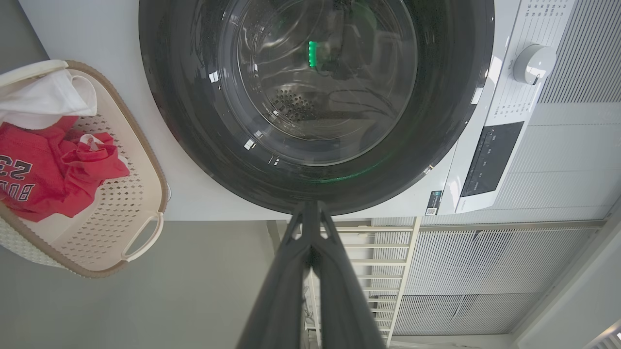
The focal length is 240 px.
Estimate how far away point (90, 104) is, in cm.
29.7
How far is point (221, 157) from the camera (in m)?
0.418
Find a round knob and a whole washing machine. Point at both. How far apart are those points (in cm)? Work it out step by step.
Round knob: pixel (535, 61), depth ≈ 38.9 cm
Whole washing machine: pixel (324, 96), depth ≈ 42.3 cm
Difference in the image plane ≈ 37.3 cm
Depth difference = 42.3 - 38.9 = 3.4 cm
Distance = sqrt(difference in the image plane^2 + depth difference^2) = sqrt(37.3^2 + 3.4^2) = 37.5 cm
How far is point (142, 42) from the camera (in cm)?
33.4
